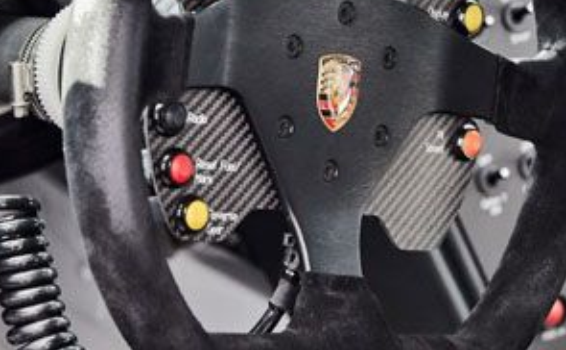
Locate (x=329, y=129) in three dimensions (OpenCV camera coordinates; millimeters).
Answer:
(31, -31, 1119)

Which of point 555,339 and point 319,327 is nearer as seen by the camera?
point 319,327

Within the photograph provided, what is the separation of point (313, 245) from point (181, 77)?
0.17 meters

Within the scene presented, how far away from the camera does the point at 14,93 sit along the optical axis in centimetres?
120

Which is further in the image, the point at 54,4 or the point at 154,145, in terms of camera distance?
the point at 54,4

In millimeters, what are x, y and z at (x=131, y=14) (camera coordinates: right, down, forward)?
(-89, -95, 962)

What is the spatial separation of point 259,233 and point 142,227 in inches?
33.6

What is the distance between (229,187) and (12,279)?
0.20 meters

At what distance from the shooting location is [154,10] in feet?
3.25

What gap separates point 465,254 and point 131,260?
28.4 inches

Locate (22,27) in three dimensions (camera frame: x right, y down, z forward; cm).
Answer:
(-21, -12, 129)

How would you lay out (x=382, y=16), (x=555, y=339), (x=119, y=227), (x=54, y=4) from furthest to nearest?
(x=555, y=339), (x=54, y=4), (x=382, y=16), (x=119, y=227)

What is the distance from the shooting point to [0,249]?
1.18 meters

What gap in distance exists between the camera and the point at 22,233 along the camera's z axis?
1.18 meters

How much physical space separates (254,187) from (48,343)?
0.21 meters

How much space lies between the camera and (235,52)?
1.06 metres

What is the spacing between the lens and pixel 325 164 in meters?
1.12

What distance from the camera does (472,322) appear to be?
1240 mm

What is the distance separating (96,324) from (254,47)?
1.15m

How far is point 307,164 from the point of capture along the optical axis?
1.11 metres

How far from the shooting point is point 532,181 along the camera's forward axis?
1.26 metres

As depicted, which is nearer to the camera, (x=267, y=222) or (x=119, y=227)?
(x=119, y=227)

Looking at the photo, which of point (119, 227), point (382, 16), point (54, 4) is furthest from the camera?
point (54, 4)
